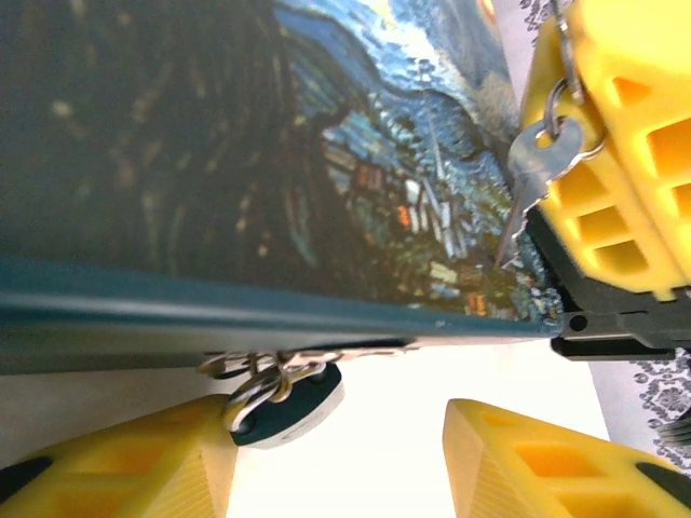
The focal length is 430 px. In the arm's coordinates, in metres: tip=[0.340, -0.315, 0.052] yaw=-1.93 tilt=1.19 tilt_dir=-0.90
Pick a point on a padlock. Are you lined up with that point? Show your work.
Padlock: at (289, 398)
Going straight down, the gripper lands at: (329, 418)
Error right in the image ≈ -0.008 m
Error up in the image ≈ 0.004 m
Image right, in the arm's axes = (cos(yaw), sin(yaw)) = (cos(-1.93), sin(-1.93)) = (-0.352, -0.936)
Image up, in the arm's axes = (-sin(yaw), cos(yaw)) = (0.936, -0.352)
Move = error right · image right + error up · image up = -0.008 · (-0.352, -0.936) + 0.004 · (0.936, -0.352) = (0.007, 0.006) m
New position = tip + move = (0.340, -0.315) + (0.007, 0.006) = (0.347, -0.309) m
Distance to move = √(0.007² + 0.006²) = 0.009 m
Lined up (within 0.02 m)? 0.009 < 0.02, so yes
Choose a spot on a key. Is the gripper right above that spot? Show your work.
Key: at (531, 178)
Going straight down, the gripper lands at: (329, 418)
Error right in the image ≈ 0.002 m
Error up in the image ≈ 0.044 m
Image right, in the arm's axes = (cos(yaw), sin(yaw)) = (cos(-1.93), sin(-1.93)) = (-0.352, -0.936)
Image up, in the arm's axes = (-sin(yaw), cos(yaw)) = (0.936, -0.352)
Move = error right · image right + error up · image up = 0.002 · (-0.352, -0.936) + 0.044 · (0.936, -0.352) = (0.040, -0.017) m
New position = tip + move = (0.340, -0.315) + (0.040, -0.017) = (0.380, -0.332) m
Distance to move = √(0.040² + (-0.017)²) = 0.043 m
Lined up (within 0.02 m)? 0.043 ≥ 0.02, so no
